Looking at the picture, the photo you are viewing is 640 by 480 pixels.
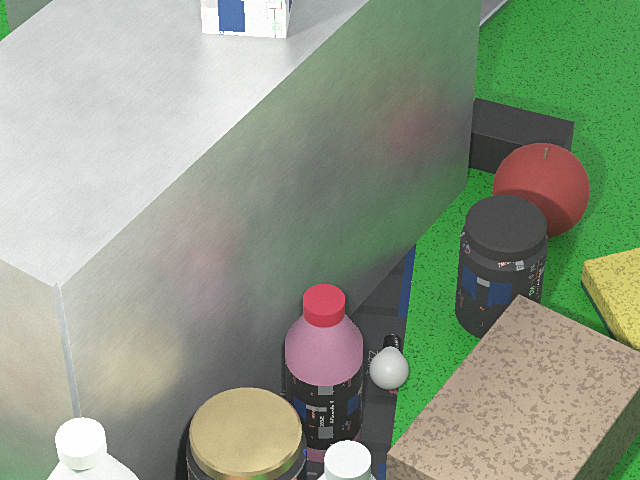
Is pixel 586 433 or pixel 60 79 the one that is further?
pixel 586 433

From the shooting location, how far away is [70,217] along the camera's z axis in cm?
104.4

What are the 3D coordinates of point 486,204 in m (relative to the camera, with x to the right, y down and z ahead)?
(0.130, -0.028, 1.341)

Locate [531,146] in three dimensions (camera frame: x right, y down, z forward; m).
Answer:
(0.177, -0.078, 1.443)

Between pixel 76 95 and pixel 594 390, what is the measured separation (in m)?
0.433

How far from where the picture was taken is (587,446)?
47.91 inches

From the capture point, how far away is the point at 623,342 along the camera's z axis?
1.364m

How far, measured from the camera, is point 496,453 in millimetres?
1213

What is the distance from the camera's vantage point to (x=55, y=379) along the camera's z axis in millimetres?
1072

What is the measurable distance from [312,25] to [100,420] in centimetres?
30.3

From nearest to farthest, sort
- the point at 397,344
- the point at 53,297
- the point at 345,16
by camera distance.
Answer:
1. the point at 53,297
2. the point at 345,16
3. the point at 397,344

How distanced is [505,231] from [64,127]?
1.253 ft

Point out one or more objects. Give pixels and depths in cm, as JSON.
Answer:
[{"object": "jar", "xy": [499, 260], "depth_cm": 131.5}]

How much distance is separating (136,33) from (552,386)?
1.294 feet

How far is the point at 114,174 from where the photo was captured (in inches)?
42.14

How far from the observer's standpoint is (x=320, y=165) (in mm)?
1237

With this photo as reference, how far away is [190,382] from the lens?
3.948ft

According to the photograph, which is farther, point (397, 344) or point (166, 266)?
point (397, 344)
